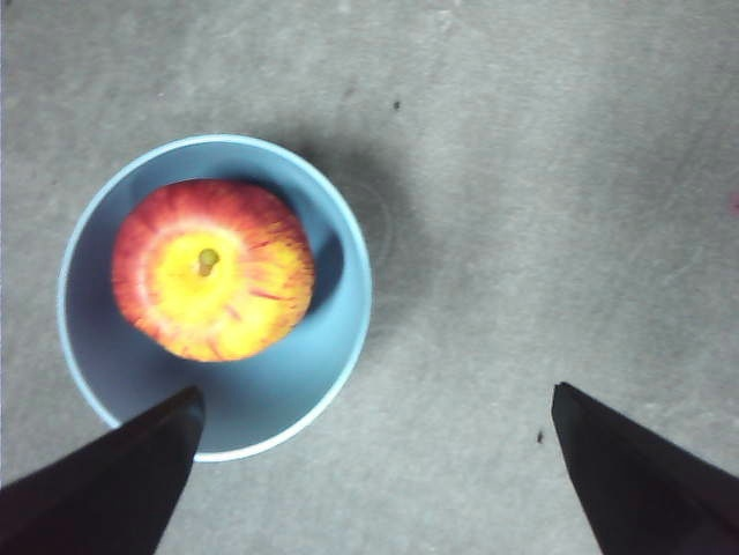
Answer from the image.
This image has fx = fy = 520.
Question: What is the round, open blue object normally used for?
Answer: Holding or serving food

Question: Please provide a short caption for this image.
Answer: A red and yellow apple rests in a blue bowl on a grey surface.

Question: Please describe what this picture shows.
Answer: A red and yellow apple, possibly artificial, sits in a blue bowl on a mottled grey surface, with two dark gripper fingers visible at the lower corners.

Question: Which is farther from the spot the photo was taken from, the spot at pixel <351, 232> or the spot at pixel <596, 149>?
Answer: The spot at pixel <596, 149>.

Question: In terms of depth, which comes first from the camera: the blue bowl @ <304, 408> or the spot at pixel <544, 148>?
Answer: The blue bowl @ <304, 408>.

